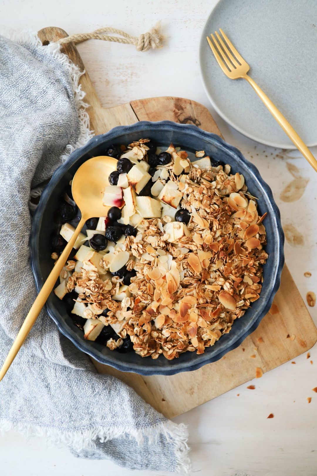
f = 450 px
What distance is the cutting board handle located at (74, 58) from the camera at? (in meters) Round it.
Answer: ~0.46 m
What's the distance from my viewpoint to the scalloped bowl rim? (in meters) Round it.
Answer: ~0.41 m
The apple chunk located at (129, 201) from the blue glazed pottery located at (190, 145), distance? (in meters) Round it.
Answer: ~0.09 m
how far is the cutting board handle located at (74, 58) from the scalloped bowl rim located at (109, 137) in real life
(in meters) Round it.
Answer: ~0.11 m
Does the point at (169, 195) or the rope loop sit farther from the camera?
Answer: The rope loop
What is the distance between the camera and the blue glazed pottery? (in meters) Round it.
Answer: ~0.43 m
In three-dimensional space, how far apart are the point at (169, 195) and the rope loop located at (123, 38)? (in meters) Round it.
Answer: ~0.19 m
